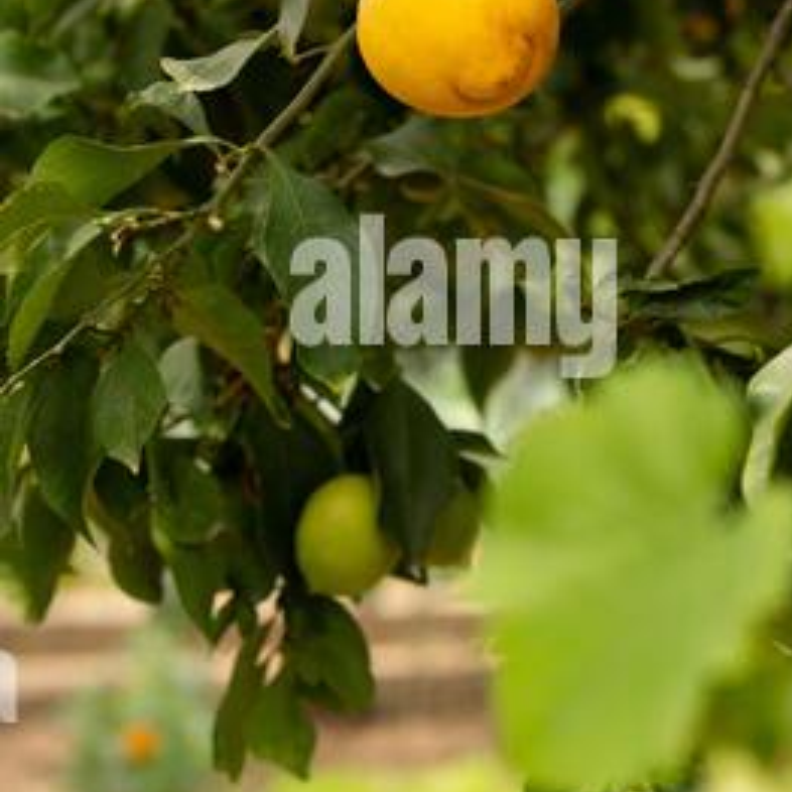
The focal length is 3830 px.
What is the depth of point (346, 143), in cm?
171.8
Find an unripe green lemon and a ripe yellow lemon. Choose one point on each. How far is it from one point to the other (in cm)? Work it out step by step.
Unripe green lemon: at (343, 539), depth ≈ 165.9 cm
Ripe yellow lemon: at (457, 19), depth ≈ 140.1 cm
Difference across the image ≈ 21.0 cm
Depth difference = 165.9 − 140.1 = 25.8 cm
Total distance = √(difference across the image² + depth difference²) = √(21.0² + 25.8²) = 33.3 cm
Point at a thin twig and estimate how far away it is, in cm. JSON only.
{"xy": [742, 113], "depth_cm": 160.5}
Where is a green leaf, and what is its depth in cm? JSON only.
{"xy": [627, 575], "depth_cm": 83.1}
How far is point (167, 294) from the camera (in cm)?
146.8
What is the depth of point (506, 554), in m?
0.834
